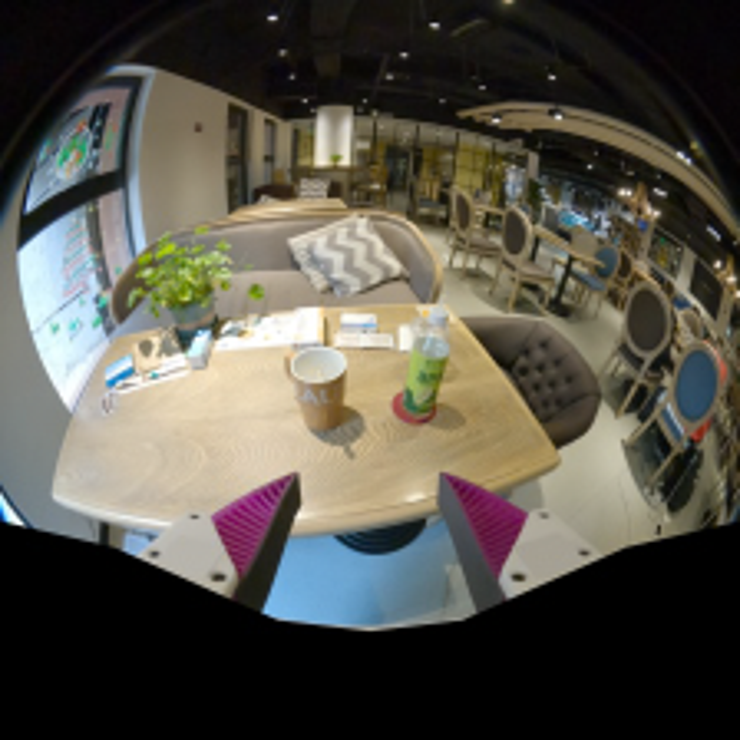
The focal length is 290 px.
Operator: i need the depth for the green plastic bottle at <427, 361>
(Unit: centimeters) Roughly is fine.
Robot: 45 centimeters
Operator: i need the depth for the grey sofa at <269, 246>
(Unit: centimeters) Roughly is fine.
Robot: 149 centimeters
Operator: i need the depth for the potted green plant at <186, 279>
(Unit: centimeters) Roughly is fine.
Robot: 56 centimeters
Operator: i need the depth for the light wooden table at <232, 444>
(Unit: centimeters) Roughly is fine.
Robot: 46 centimeters
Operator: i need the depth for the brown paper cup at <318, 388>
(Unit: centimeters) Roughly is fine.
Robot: 43 centimeters
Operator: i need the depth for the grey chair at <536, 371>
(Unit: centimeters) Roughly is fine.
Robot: 96 centimeters
